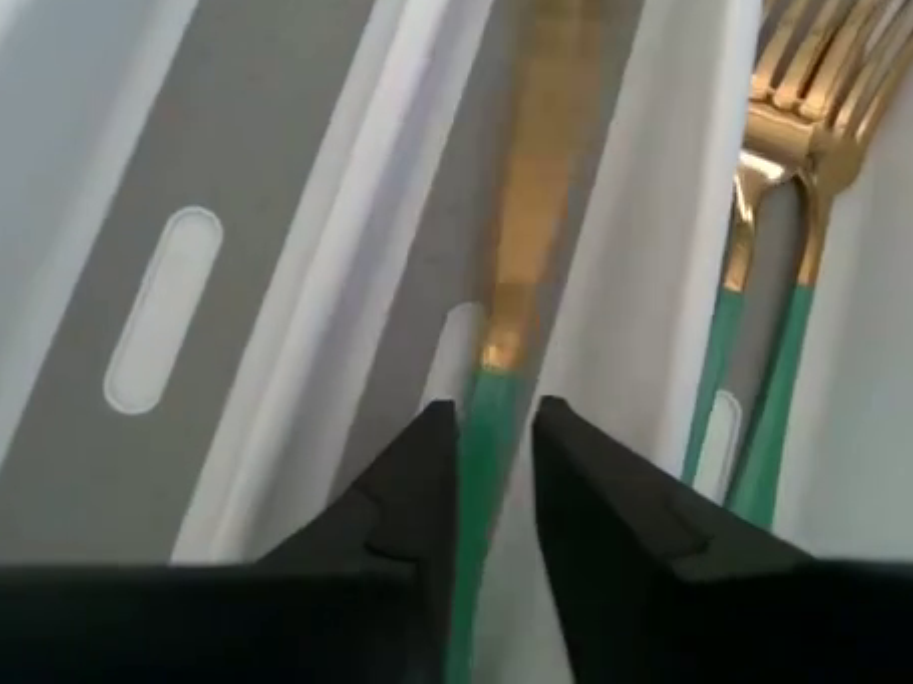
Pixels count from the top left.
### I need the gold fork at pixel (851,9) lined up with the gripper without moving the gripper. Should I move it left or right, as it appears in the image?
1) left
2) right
1) left

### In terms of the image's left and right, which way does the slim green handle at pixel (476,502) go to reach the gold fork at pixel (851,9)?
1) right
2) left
1) right

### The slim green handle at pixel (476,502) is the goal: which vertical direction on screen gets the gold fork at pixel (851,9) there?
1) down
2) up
1) down

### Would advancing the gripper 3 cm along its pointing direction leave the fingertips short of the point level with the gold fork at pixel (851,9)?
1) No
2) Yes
2) Yes

